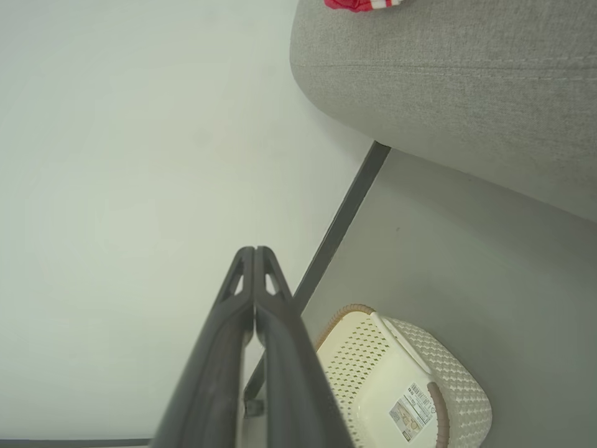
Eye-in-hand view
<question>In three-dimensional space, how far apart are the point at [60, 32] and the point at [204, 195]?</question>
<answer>32.1 cm</answer>
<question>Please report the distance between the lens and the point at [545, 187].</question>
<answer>23.6 cm</answer>
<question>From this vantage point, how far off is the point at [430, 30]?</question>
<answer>20.8 cm</answer>
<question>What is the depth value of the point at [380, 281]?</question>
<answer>64.1 cm</answer>
